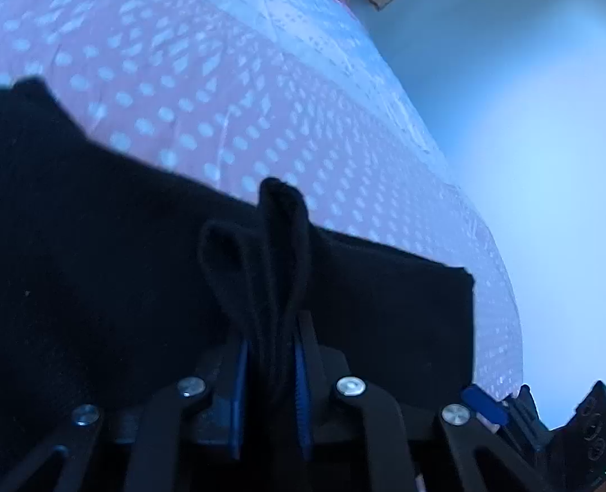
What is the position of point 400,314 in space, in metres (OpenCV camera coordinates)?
(0.060, 0.041, 0.202)

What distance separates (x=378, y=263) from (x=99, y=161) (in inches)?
6.14

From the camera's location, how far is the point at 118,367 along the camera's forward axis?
87 millimetres

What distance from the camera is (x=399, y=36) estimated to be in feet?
6.213

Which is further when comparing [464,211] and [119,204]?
[464,211]

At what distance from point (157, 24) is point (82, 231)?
178mm

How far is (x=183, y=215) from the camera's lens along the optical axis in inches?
4.78

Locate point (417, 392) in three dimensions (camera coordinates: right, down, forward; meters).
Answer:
(0.076, 0.094, 0.200)

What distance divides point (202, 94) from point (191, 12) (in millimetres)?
110

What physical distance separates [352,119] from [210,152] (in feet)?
0.816

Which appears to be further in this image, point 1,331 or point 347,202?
point 347,202

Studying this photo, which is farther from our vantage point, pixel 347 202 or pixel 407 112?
pixel 407 112

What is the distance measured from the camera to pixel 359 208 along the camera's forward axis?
26.6 centimetres

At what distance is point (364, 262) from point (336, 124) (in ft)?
0.609

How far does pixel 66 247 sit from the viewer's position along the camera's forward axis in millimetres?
85

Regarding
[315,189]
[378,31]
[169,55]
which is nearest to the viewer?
[169,55]

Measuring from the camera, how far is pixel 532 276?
4.390 feet

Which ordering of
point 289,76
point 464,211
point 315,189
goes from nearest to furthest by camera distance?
point 315,189 → point 289,76 → point 464,211

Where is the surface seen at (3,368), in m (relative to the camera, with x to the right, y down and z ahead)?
(-0.076, 0.033, 0.060)

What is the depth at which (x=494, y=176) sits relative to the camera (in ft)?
5.163

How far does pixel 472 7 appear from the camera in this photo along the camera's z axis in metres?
1.701

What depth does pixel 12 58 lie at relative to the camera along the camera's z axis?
3.70 inches

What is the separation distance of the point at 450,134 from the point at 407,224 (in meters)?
1.733
